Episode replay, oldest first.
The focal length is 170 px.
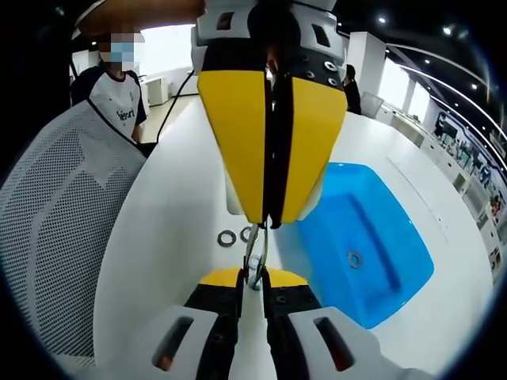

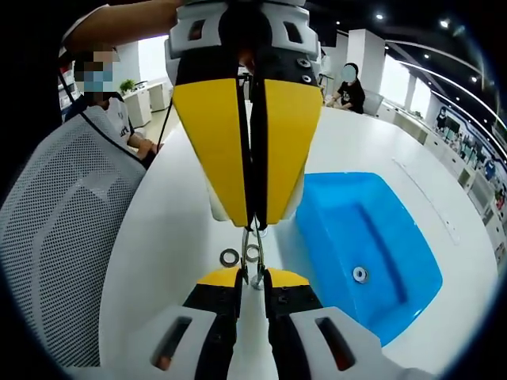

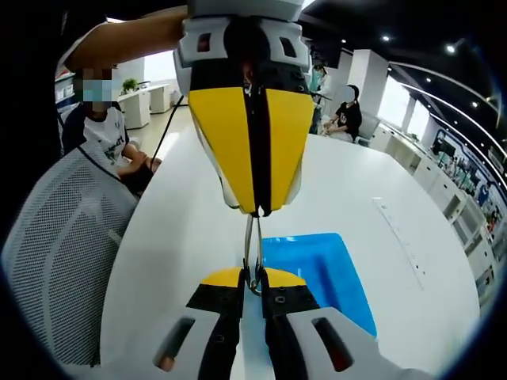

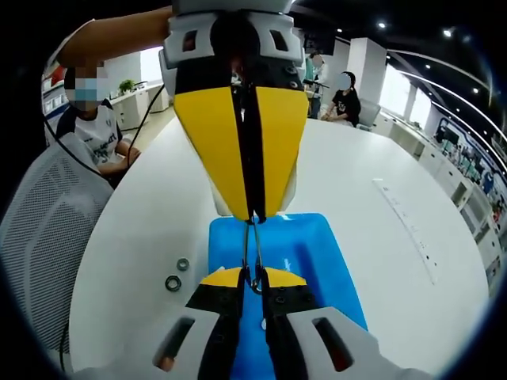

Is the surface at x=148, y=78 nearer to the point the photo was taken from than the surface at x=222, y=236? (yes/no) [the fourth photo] No.
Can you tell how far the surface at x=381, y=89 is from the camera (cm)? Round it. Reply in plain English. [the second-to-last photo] I'd estimate 265cm.
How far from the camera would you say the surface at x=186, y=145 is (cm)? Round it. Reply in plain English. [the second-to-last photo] It's 47cm away.
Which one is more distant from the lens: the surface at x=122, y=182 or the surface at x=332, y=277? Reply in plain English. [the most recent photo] The surface at x=122, y=182, by depth.
